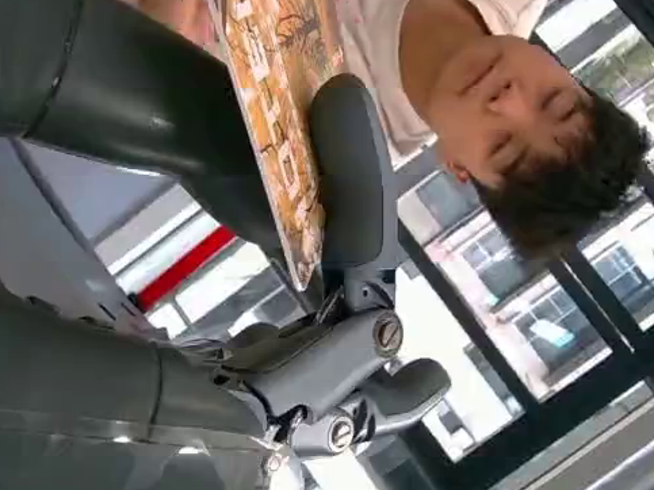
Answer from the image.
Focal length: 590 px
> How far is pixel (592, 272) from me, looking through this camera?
Its depth is about 3225 millimetres.
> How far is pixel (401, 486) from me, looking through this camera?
Its depth is about 3440 millimetres.
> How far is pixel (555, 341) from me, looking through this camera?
Its depth is about 3271 millimetres.
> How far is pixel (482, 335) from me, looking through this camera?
Its depth is about 3364 millimetres.
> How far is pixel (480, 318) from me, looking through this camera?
Its depth is about 3379 millimetres.
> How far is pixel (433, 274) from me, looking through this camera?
Its depth is about 3456 millimetres.
